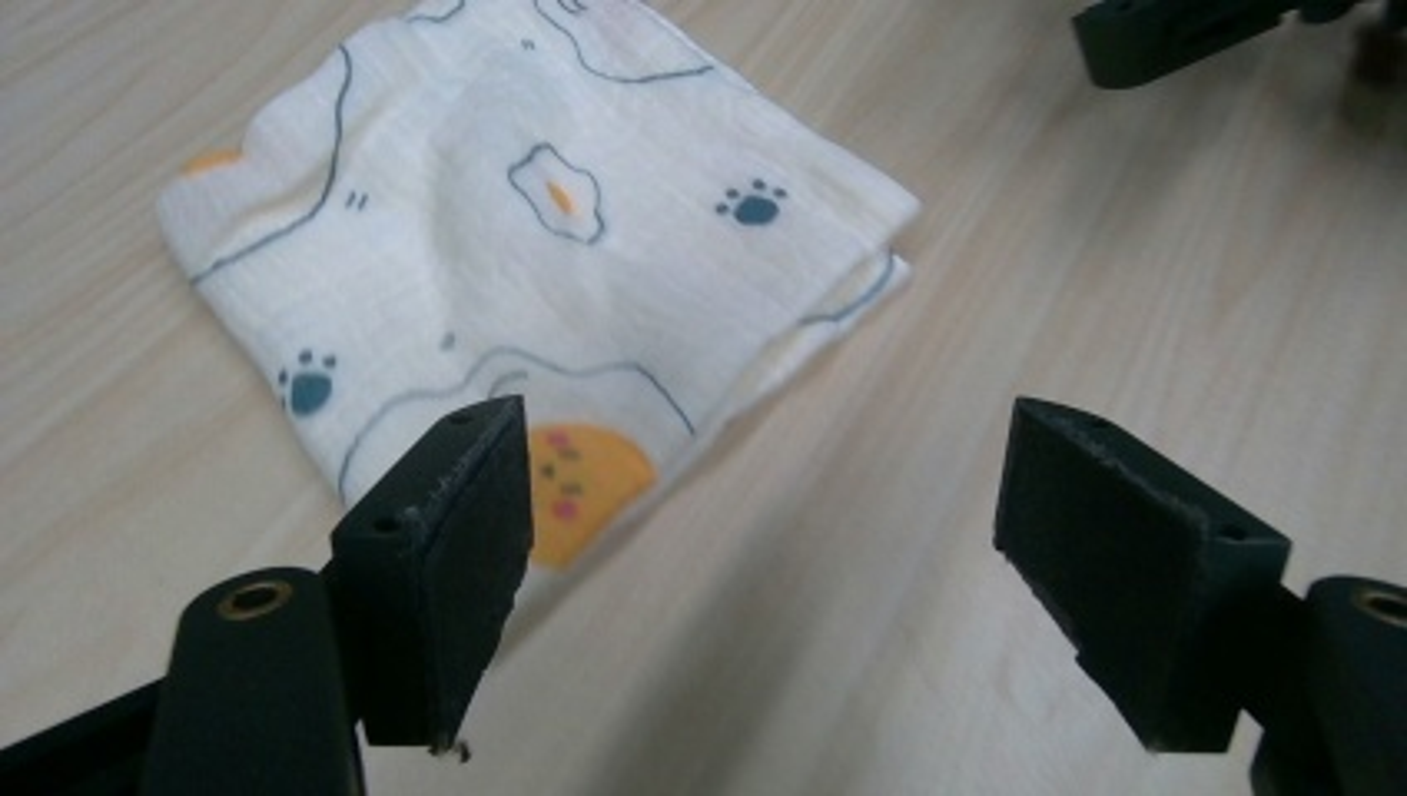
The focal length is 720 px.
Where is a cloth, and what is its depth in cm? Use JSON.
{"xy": [529, 250], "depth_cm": 17.7}
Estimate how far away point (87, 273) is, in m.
0.19
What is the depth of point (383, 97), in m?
0.20
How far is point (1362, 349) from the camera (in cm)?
18.9
